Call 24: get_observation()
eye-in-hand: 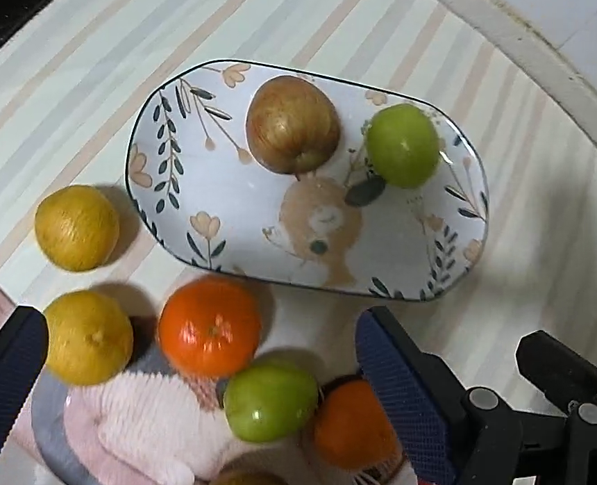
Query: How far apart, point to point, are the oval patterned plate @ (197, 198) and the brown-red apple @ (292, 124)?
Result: About 8.9 cm.
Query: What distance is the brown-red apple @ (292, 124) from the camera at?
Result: The depth is 25.7 cm.
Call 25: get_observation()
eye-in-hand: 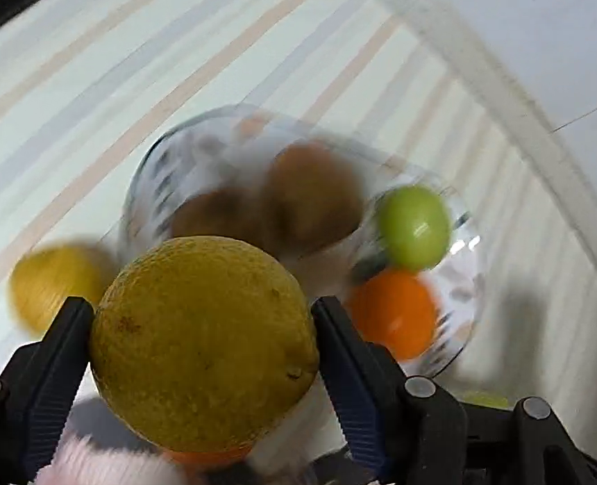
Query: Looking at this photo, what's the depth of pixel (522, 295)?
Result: It's 40.3 cm away.
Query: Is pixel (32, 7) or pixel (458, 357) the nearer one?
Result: The nearer one is pixel (32, 7).
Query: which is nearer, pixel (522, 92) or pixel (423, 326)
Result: That would be pixel (423, 326).
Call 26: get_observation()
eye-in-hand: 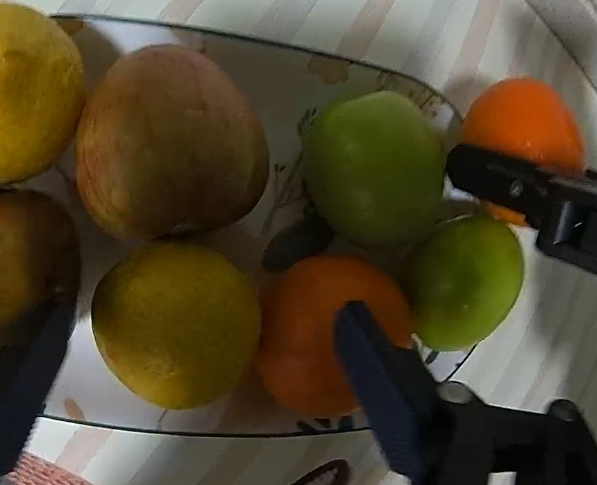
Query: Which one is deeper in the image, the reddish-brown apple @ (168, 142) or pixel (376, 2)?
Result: Pixel (376, 2) is the more distant one.
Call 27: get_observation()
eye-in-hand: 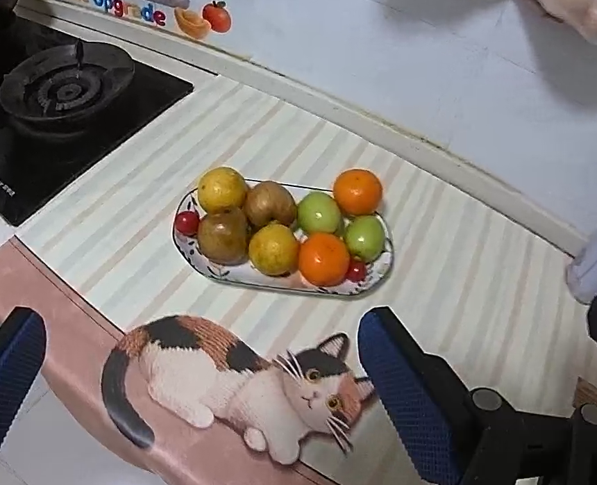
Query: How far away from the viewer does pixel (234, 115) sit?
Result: I'd say 68.6 cm.
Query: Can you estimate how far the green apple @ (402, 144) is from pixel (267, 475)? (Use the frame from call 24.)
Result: I get 23.7 cm.
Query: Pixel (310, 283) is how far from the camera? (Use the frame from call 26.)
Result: Maybe 14.8 cm.
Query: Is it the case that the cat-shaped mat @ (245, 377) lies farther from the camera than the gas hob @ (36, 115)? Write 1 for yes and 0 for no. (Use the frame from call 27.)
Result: 0
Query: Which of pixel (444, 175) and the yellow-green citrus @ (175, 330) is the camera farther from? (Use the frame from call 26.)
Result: Probably pixel (444, 175).
